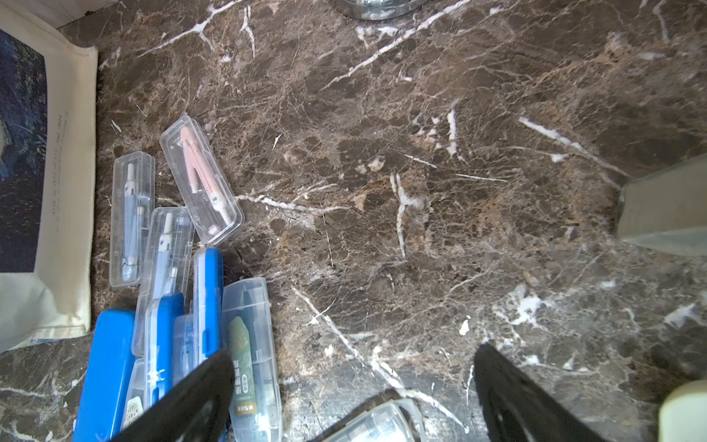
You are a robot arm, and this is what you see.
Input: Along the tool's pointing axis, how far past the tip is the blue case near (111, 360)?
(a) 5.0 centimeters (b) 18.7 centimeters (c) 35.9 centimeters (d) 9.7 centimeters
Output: d
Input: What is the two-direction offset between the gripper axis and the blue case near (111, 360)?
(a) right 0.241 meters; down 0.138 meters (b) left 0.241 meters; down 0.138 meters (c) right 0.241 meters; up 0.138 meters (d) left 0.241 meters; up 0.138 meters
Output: b
